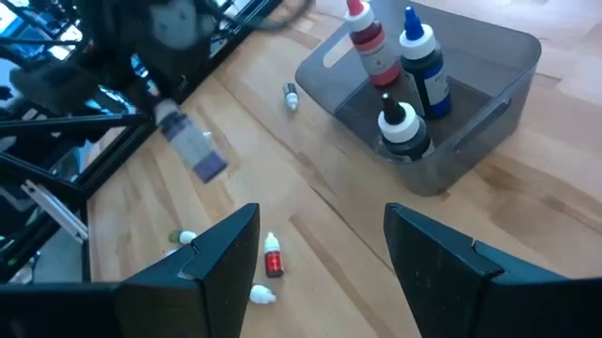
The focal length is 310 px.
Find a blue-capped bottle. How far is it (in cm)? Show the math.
Position in the image: (425, 75)
Edges: (403, 66), (442, 58)
Size in the image = sqrt((442 - 403)^2 + (66 - 58)^2) = 40 px
Physical size: about 3.2 cm
Depth = focal length * physical size / size in the image = 310 * 3.2 / 40 = 24.8 cm
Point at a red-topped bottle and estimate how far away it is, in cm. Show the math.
Position in the image: (379, 60)
Edges: (356, 48), (384, 34)
Size in the image = sqrt((384 - 356)^2 + (48 - 34)^2) = 31 px
Physical size: about 3.1 cm
Depth = focal length * physical size / size in the image = 310 * 3.1 / 31 = 31.0 cm
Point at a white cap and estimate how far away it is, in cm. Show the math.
Position in the image: (398, 132)
Edges: (382, 132), (416, 115)
Size in the image = sqrt((416 - 382)^2 + (132 - 115)^2) = 38 px
Physical size: about 2.7 cm
Depth = focal length * physical size / size in the image = 310 * 2.7 / 38 = 22.0 cm
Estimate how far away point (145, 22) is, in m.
0.229
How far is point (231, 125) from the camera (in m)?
0.503
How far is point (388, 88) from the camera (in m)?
0.368
